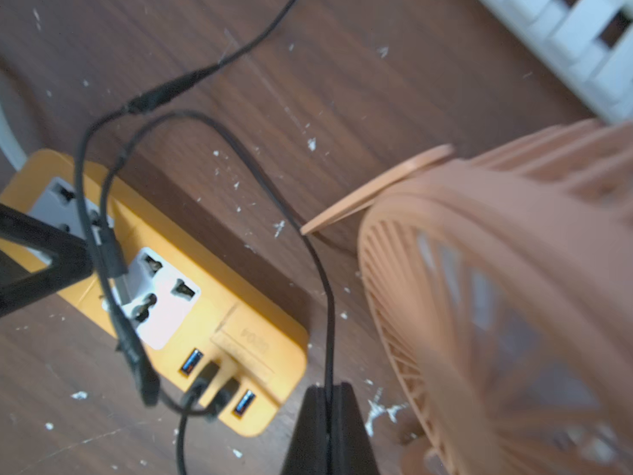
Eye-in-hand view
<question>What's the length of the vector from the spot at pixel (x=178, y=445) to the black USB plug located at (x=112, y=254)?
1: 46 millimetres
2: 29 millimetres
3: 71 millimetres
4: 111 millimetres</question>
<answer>4</answer>
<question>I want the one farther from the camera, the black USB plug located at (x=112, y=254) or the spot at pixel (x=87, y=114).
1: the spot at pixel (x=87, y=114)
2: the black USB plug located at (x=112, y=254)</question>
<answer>1</answer>
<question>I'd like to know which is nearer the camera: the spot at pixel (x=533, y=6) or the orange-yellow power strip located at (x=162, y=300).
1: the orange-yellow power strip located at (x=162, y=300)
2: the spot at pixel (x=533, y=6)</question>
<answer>1</answer>
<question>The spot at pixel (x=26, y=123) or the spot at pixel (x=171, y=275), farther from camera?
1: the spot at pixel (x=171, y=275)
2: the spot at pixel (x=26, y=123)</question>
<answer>2</answer>
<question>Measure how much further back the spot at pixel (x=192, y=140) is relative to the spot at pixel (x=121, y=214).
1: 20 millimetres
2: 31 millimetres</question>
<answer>2</answer>
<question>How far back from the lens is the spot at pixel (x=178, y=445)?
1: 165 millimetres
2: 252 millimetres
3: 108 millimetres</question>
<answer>1</answer>
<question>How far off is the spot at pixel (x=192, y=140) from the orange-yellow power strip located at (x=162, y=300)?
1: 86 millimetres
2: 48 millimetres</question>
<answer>1</answer>
